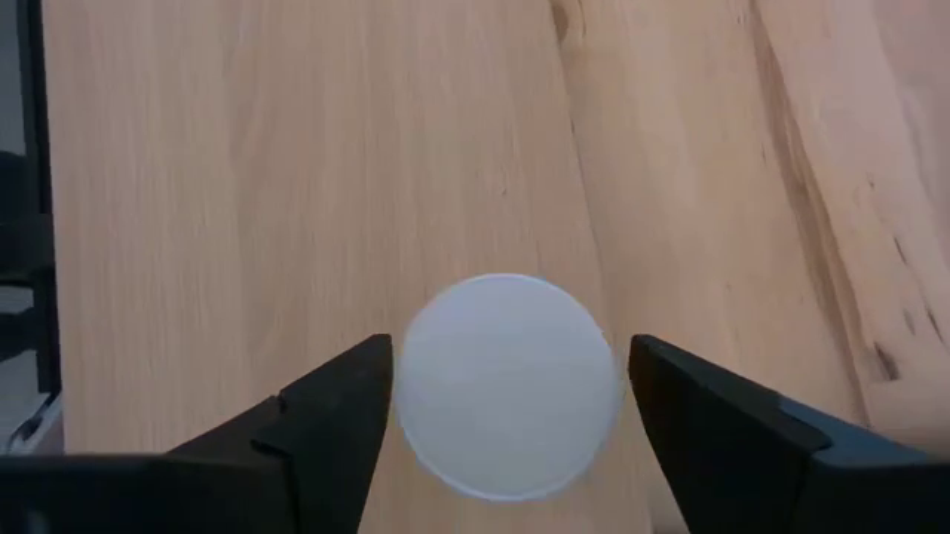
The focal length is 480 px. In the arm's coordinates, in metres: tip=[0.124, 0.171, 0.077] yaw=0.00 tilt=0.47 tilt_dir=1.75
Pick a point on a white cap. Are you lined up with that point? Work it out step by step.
White cap: pixel (505, 389)
Where the gripper would land: (517, 352)
Gap right in the picture ≈ -0.002 m
Gap up in the picture ≈ -0.006 m
Picture right, in the arm's axes = (cos(yaw), sin(yaw)) = (cos(0.00), sin(0.00)) = (1.000, 0.000)
Picture up, in the arm's axes = (-sin(yaw), cos(yaw)) = (0.000, 1.000)
Move = gap right * picture right + gap up * picture up = -0.002 * (1.000, 0.000) + (-0.006) * (0.000, 1.000) = (-0.002, -0.006) m
Goal = tip + move = (0.124, 0.171) + (-0.002, -0.006) = (0.122, 0.165) m
Length of the move = sqrt((-0.002)^2 + (-0.006)^2) = 0.006 m
Lined up (within 0.02 m)? 0.006 < 0.02, so yes
